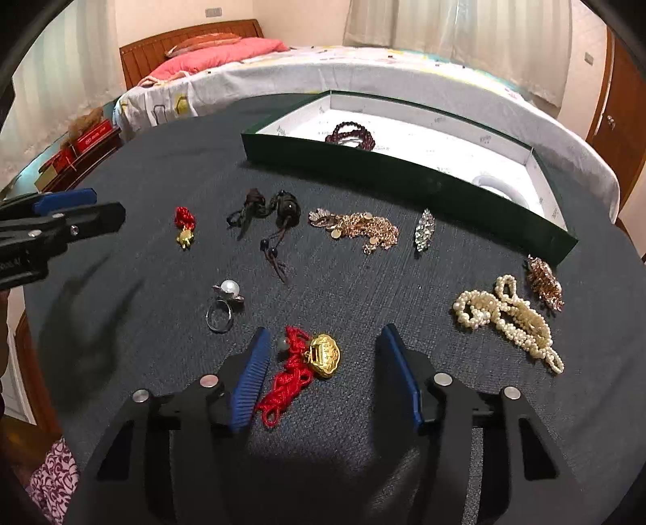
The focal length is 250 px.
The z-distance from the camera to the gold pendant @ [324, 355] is 11.1 centimetres.
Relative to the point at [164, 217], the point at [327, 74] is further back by 26.2 centimetres.
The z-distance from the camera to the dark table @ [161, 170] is 25.0 centimetres.
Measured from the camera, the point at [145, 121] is 71.0 centimetres away.
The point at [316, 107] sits 30.4 centimetres from the camera.
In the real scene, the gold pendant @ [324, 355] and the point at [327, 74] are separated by 60.8 centimetres, point to point.
